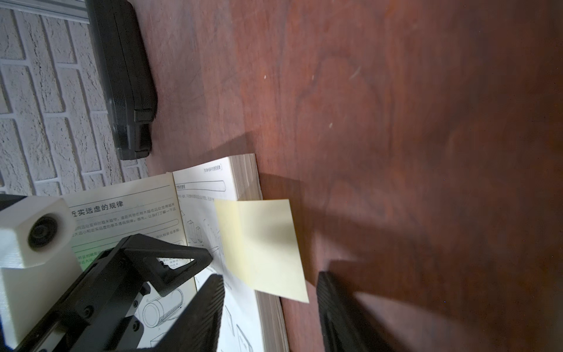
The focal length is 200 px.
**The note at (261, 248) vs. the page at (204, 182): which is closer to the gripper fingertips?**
the note

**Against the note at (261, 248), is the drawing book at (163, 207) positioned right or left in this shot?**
left

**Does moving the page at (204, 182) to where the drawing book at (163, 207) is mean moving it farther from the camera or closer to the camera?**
farther

